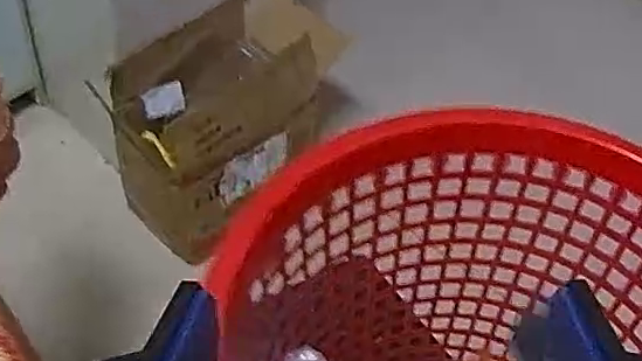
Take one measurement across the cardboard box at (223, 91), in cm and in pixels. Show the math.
Physical size ≈ 37.7 cm
Edge pixels: (127, 196), (302, 6)
Size in pixels = √((302 - 127)² + (196 - 6)²) = 258 px
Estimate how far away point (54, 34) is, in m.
1.01
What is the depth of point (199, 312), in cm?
11.0
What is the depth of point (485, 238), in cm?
30.8
